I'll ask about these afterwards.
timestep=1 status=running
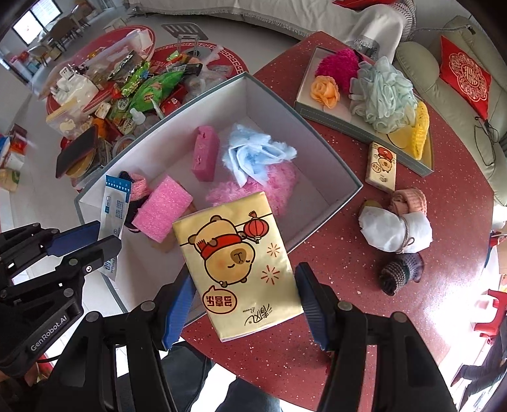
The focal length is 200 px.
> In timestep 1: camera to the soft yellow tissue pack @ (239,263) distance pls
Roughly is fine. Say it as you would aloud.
Ten centimetres.
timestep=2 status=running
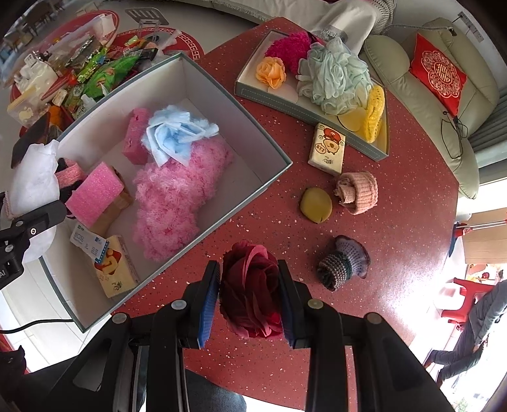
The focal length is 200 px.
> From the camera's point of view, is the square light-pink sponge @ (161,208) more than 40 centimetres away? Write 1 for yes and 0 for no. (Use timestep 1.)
0
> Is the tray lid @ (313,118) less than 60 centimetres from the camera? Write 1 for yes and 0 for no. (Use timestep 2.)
1
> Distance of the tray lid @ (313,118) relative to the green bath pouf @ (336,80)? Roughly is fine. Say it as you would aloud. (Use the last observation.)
Eight centimetres.
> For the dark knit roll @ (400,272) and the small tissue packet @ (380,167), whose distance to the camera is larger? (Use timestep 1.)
The small tissue packet.
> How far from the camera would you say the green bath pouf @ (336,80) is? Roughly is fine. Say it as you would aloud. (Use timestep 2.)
Twenty-four centimetres.
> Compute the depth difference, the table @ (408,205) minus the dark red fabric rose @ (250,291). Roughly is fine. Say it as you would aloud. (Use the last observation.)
Twenty-five centimetres.
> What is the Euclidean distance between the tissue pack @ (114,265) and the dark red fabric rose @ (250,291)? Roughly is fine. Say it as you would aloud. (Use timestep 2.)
Twenty-one centimetres.
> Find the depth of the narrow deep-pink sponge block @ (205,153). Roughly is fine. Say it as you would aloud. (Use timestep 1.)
Twenty-six centimetres.
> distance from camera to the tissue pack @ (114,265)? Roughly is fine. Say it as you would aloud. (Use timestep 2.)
Twenty-one centimetres.
